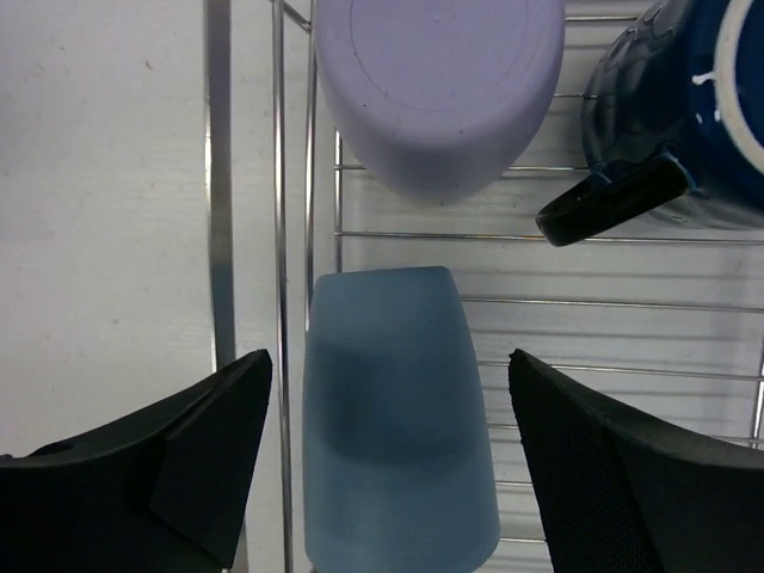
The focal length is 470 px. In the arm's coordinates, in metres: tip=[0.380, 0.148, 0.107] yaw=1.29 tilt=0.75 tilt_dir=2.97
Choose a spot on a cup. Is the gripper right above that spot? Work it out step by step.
Cup: at (399, 484)
Spot straight below the gripper: (388, 346)
Offset right in the image ≈ 0.004 m
Offset up in the image ≈ -0.045 m
Image right, in the arm's axes = (cos(yaw), sin(yaw)) = (cos(1.29), sin(1.29)) = (0.277, 0.961)
Image up, in the arm's axes = (-sin(yaw), cos(yaw)) = (-0.961, 0.277)
Move = offset right × image right + offset up × image up = 0.004 × (0.277, 0.961) + (-0.045) × (-0.961, 0.277) = (0.044, -0.009) m
New position = tip + move = (0.380, 0.148) + (0.044, -0.009) = (0.424, 0.139) m
Distance to move = √(0.044² + (-0.009)²) = 0.045 m
Lined up (within 0.02 m)? 0.045 ≥ 0.02, so no
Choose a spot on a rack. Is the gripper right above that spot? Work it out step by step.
Rack: at (670, 343)
Spot straight below the gripper: (388, 346)
Offset right in the image ≈ 0.132 m
Offset up in the image ≈ -0.019 m
Image right, in the arm's axes = (cos(yaw), sin(yaw)) = (cos(1.29), sin(1.29)) = (0.277, 0.961)
Image up, in the arm's axes = (-sin(yaw), cos(yaw)) = (-0.961, 0.277)
Move = offset right × image right + offset up × image up = 0.132 × (0.277, 0.961) + (-0.019) × (-0.961, 0.277) = (0.055, 0.122) m
New position = tip + move = (0.380, 0.148) + (0.055, 0.122) = (0.435, 0.270) m
Distance to move = √(0.055² + 0.122²) = 0.134 m
Lined up (within 0.02 m)? 0.134 ≥ 0.02, so no
